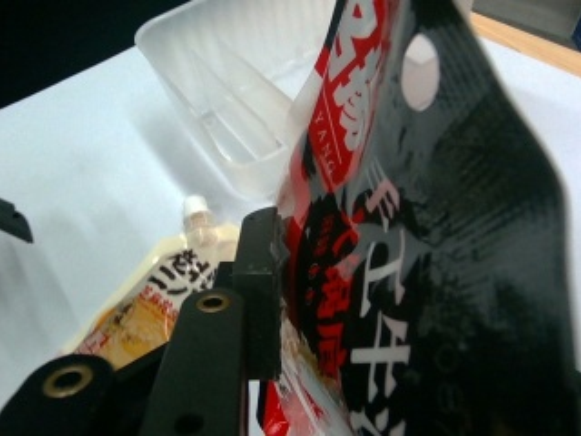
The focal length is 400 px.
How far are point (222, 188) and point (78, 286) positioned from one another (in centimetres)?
12.6

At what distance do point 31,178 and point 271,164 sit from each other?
0.774 ft

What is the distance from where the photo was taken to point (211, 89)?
1.164 feet

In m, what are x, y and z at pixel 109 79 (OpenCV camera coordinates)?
(-0.197, -0.152, 0.425)

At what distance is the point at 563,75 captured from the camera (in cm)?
33.6

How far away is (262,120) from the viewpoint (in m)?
0.347

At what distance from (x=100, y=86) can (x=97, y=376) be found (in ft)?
1.420

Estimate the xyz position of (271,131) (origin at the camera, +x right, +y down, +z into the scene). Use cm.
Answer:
(-1.6, -7.4, 33.8)

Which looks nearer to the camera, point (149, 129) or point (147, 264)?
point (147, 264)

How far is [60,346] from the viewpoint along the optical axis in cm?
25.4

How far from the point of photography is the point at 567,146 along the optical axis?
0.293 meters

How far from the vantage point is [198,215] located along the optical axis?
0.914ft

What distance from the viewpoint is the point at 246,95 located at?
0.370 m

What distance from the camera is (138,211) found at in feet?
1.019

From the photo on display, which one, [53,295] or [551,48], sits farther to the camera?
[551,48]

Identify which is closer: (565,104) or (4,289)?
(4,289)

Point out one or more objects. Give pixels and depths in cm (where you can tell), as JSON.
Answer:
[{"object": "clear bin", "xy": [235, 89]}, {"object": "pouch", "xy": [157, 295], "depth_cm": 24.5}, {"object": "packet", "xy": [443, 182]}]

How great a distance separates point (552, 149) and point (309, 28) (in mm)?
235
